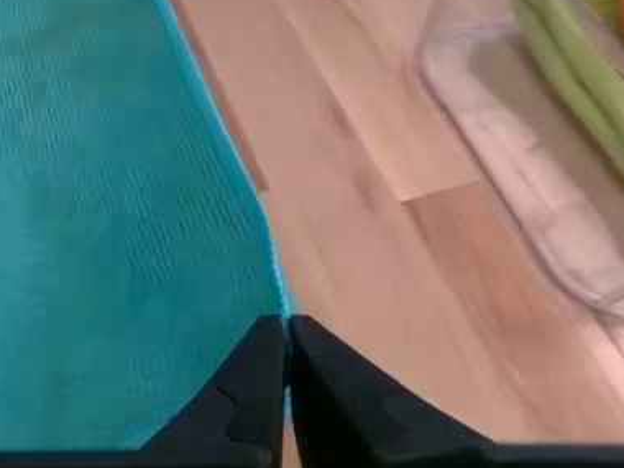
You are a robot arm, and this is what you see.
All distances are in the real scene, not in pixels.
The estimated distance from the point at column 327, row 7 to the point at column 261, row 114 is 2.9 inches.
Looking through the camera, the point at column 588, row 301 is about 7.7 inches away.
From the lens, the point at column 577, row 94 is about 9.3 inches away.
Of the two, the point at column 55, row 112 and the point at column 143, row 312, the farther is the point at column 55, row 112.
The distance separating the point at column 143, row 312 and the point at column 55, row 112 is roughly 3.3 inches.
